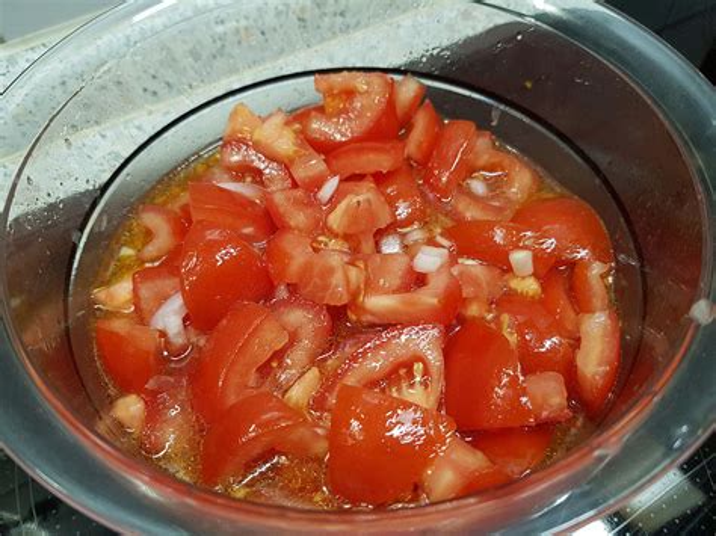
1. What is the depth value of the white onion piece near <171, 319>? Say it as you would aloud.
eighteen inches
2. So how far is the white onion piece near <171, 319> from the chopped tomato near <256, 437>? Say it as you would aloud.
three inches
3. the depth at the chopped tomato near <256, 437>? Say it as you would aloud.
sixteen inches
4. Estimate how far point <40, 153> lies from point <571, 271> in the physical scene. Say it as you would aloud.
eight inches
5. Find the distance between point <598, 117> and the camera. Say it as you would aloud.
twenty inches
